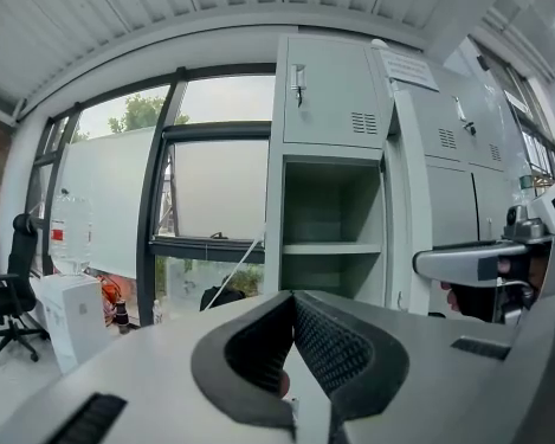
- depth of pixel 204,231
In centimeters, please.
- approximately 124.6 centimeters
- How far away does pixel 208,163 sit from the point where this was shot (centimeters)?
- approximately 122.5 centimeters
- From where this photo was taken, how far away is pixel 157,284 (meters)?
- approximately 1.173 meters
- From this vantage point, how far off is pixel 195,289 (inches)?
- approximately 48.5 inches
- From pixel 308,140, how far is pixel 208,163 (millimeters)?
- approximately 1045 millimeters
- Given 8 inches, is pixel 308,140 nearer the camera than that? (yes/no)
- no
